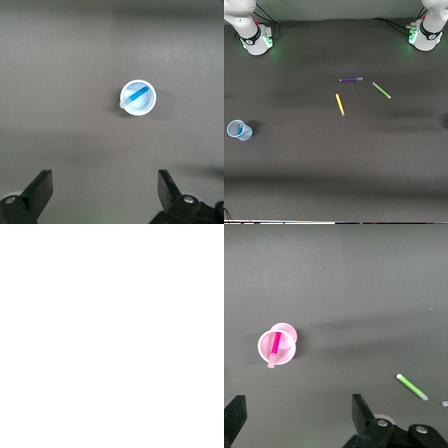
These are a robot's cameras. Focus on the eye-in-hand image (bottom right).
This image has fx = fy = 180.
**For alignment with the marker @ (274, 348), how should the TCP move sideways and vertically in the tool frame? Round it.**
3 inches left, 0 inches up

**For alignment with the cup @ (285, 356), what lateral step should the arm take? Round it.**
2 inches left

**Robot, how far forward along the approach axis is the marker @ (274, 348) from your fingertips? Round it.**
12 inches

